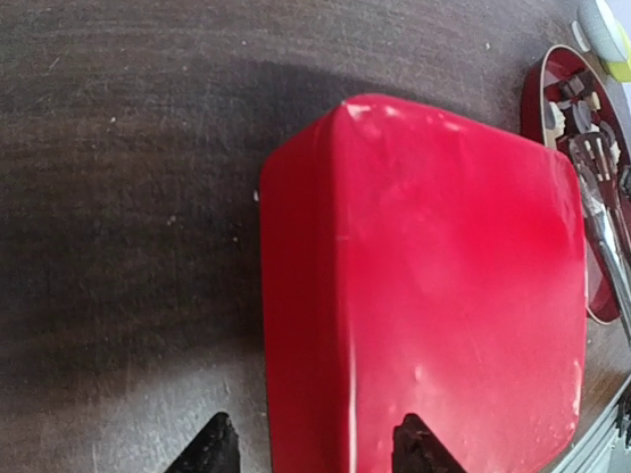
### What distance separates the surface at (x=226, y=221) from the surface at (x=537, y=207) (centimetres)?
14.7

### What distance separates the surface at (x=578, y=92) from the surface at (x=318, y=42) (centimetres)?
30.8

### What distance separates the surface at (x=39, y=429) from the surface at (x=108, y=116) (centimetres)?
13.3

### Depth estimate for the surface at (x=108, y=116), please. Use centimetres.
13.8

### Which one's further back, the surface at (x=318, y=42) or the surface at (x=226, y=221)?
surface at (x=318, y=42)

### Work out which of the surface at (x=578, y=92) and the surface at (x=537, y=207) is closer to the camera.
surface at (x=537, y=207)

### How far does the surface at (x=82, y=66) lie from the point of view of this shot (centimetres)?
13.3

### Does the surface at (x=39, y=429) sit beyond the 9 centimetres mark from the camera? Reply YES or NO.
YES

